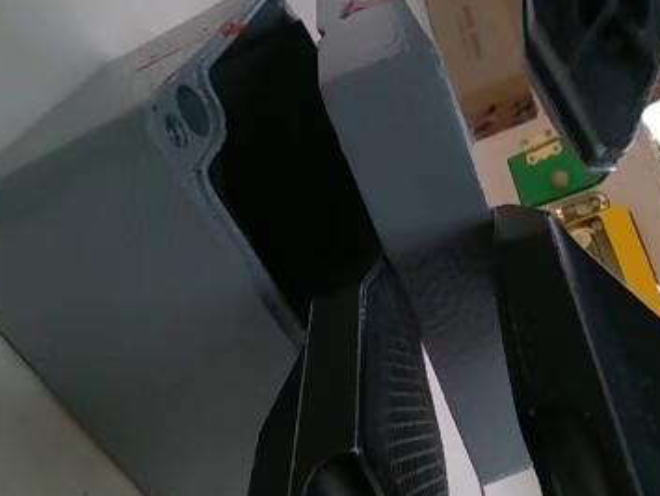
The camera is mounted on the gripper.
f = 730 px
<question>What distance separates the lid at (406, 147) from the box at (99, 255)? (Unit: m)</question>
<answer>~0.044 m</answer>
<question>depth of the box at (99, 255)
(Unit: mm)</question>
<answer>~100 mm</answer>
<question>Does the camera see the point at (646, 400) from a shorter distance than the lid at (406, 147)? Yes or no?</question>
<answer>yes</answer>
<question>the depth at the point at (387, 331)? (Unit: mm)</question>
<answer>~87 mm</answer>
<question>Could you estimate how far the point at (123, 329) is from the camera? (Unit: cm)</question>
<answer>~10.6 cm</answer>
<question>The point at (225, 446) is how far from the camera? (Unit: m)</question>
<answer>~0.118 m</answer>
